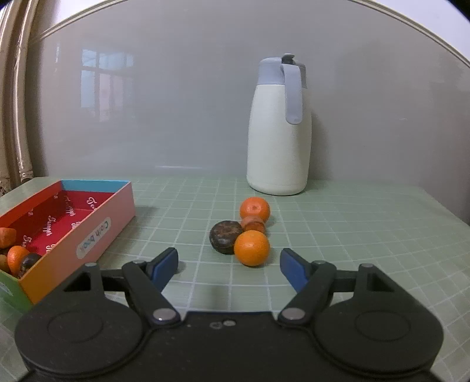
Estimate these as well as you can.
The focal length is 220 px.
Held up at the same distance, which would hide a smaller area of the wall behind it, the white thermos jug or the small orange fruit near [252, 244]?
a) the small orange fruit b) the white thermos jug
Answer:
a) the small orange fruit
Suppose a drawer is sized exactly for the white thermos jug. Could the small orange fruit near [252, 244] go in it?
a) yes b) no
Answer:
a) yes
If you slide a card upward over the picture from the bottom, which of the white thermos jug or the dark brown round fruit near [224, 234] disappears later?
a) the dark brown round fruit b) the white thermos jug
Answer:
b) the white thermos jug
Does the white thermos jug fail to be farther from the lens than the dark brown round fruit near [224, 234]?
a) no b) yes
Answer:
a) no
